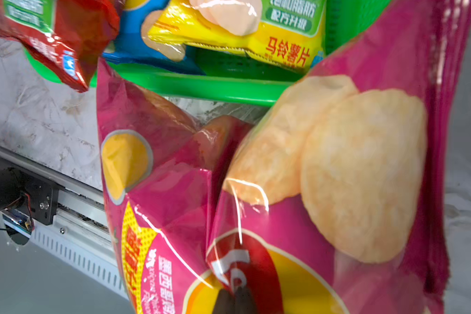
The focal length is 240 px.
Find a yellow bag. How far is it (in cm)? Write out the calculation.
Pixel: (246, 5)
Endpoints: (168, 4), (324, 14)
Size in the image = √((324 - 168)² + (14 - 4)²) = 156 px
Physical size ≈ 12.9 cm
Depth = focal length × physical size / size in the image = 240 × 12.9 / 156 = 19.8 cm
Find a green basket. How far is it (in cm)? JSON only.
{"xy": [232, 84], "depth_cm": 18.1}
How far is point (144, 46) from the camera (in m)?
0.246
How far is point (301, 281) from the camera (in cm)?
7.8
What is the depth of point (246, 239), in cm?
8.4
